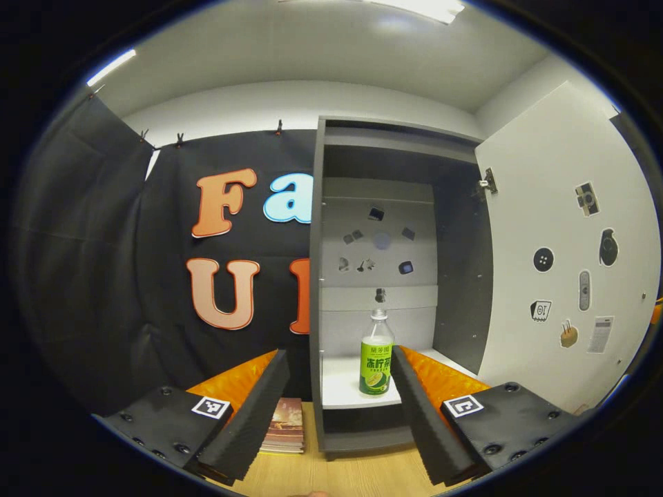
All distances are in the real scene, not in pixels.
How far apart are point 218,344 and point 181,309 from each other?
22.9cm

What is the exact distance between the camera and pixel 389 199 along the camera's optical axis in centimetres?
65.4

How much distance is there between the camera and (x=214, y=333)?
72.6 centimetres

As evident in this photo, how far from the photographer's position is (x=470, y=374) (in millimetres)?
356

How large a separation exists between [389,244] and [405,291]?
166 millimetres

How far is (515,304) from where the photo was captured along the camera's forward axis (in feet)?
0.914

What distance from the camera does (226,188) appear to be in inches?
32.43

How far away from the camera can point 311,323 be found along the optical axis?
315mm

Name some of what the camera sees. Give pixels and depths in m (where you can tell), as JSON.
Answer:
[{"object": "wooden table", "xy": [340, 476]}, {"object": "green label", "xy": [376, 355], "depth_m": 0.340}, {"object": "grey cabinet", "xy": [381, 172], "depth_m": 0.567}]

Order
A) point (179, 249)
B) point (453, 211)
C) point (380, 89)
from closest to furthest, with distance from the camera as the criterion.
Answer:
point (453, 211)
point (179, 249)
point (380, 89)

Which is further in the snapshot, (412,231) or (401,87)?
(401,87)

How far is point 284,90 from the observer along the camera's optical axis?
112.8cm

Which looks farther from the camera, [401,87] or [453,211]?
[401,87]

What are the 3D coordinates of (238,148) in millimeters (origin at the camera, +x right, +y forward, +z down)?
(-430, 857, -524)

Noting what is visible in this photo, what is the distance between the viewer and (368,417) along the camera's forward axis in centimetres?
39.0

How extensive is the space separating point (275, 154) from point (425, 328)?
0.950m

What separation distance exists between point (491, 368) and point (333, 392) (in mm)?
330

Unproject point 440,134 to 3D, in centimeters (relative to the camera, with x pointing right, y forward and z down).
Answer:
(24.5, 39.6, -29.5)
